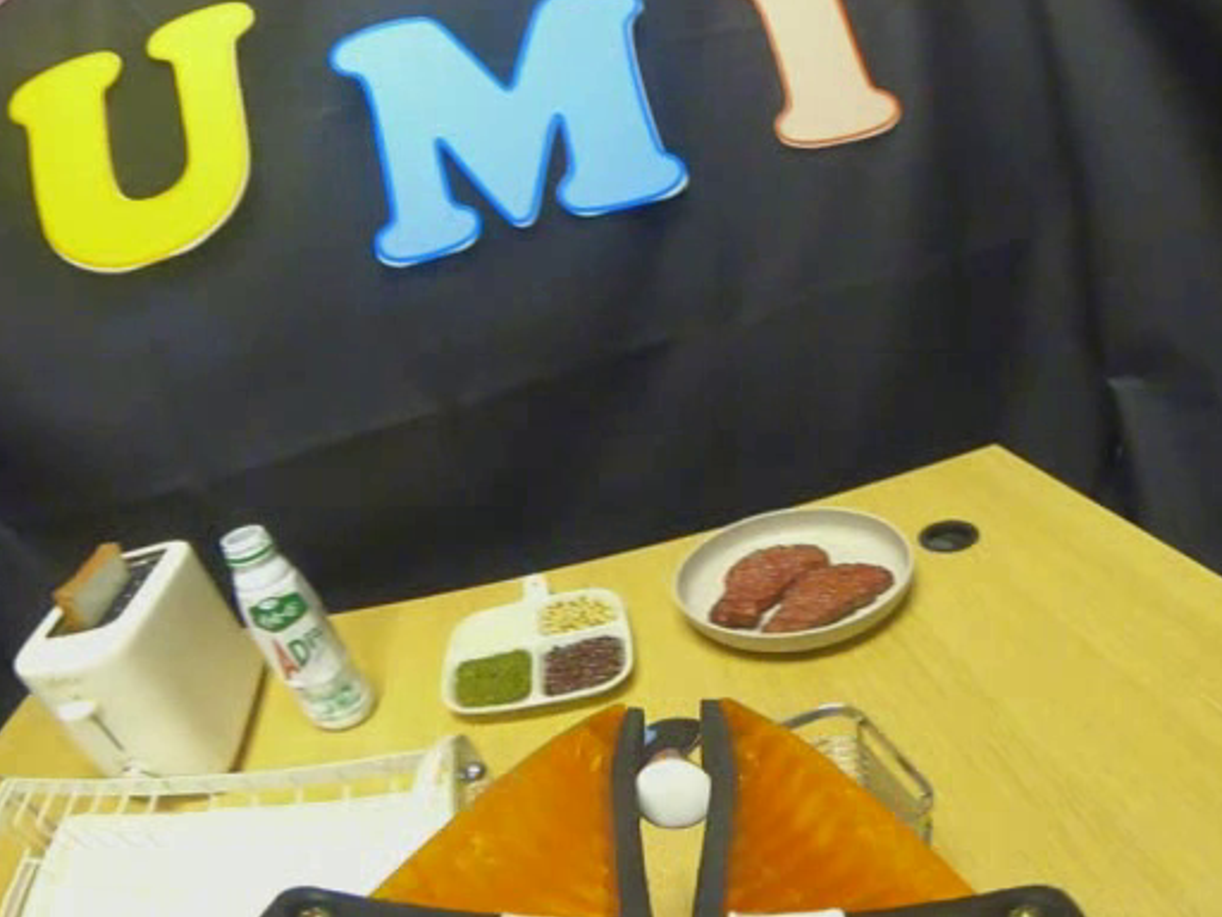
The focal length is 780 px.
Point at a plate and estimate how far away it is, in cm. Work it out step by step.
Position in the image: (862, 543)
Edges: (677, 595), (914, 565)
Span in pixels = √((914 - 677)² + (595 - 565)²) = 239 px
Actual span ≈ 19.8 cm
Distance from the camera = focal length × actual span / span in pixels = 780 × 19.8 / 239 = 64.6 cm
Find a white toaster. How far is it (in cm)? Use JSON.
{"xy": [142, 679], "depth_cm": 40.9}
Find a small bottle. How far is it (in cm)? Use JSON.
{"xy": [299, 643], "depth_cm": 49.2}
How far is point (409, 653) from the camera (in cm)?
64.4
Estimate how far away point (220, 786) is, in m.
0.411
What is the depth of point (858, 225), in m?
0.913
